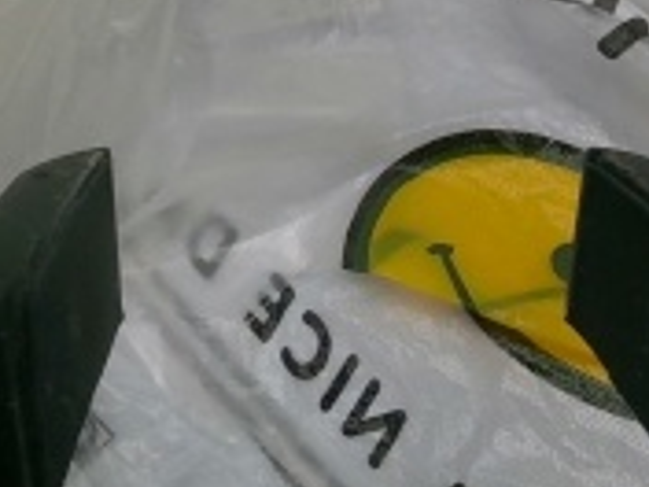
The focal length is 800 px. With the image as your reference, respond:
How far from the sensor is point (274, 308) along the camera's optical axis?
7.81 inches

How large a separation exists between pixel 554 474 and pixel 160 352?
3.74 inches

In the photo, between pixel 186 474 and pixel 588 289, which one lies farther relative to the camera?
pixel 186 474

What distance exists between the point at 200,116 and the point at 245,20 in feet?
0.096

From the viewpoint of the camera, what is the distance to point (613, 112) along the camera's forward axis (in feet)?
0.654

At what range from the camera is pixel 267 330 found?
197 millimetres

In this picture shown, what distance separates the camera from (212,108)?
207 millimetres

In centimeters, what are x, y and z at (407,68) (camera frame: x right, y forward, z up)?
(2.2, 21.0, 4.6)

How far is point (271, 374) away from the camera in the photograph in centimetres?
19.4

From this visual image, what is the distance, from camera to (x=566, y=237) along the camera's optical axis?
0.641ft

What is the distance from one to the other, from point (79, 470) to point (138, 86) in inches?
3.67

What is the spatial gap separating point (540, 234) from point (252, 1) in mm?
95

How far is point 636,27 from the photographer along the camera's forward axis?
19.1 centimetres

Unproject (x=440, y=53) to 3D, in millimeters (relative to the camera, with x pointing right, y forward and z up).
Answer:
(31, 210, 50)

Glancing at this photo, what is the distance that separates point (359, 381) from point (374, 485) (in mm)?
23

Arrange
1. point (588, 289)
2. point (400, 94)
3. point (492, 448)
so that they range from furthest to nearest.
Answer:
point (400, 94), point (492, 448), point (588, 289)

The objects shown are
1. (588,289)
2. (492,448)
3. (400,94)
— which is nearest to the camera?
(588,289)

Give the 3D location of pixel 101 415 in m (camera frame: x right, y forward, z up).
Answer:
(-0.054, 0.194, -0.041)

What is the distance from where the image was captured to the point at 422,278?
0.193m

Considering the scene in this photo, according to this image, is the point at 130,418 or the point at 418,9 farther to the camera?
the point at 418,9

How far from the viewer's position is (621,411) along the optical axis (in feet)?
0.605

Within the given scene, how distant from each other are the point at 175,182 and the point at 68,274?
12.3 centimetres

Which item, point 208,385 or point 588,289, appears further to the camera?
point 208,385
